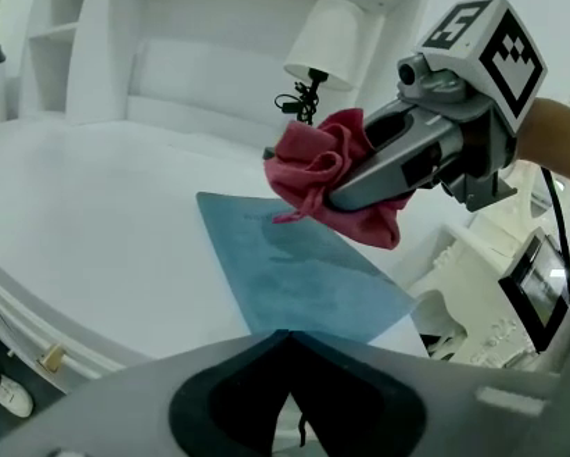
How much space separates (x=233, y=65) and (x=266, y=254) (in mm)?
608

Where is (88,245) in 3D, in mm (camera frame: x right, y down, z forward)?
(-145, 12, 120)

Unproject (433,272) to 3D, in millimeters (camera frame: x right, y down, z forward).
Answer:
(586, 174, 719)

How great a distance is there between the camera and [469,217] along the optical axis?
2.187 feet

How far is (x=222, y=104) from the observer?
0.560 meters

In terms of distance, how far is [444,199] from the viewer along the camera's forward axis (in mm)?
641

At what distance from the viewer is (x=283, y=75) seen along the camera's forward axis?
1.714 ft

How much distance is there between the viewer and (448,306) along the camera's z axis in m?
0.641

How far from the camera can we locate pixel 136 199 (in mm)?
190

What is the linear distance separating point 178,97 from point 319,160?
651 millimetres

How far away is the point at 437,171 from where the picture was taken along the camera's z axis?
0.126 meters

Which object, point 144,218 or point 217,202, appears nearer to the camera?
point 144,218

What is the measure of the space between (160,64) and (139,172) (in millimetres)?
534

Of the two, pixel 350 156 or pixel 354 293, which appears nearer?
pixel 350 156

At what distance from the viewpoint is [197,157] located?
376 mm

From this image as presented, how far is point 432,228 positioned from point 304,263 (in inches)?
29.05

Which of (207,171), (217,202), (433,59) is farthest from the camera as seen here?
(207,171)

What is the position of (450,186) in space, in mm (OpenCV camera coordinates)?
(140, -36, 150)

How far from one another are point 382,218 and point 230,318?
140mm

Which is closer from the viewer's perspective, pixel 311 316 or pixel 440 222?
pixel 311 316

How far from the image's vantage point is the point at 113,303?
96 mm

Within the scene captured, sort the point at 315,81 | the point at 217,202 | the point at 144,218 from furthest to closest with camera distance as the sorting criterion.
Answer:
the point at 315,81 > the point at 217,202 > the point at 144,218

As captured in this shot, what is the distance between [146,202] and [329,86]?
463 millimetres
